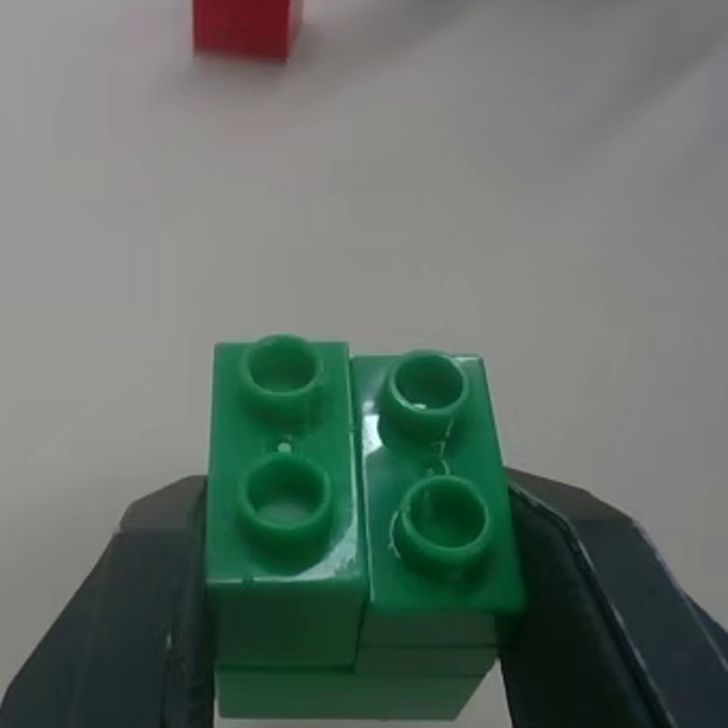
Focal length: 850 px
For a 1.4 inches opening, is the green cube at x=285, y=542 narrow enough? Return a boolean. true
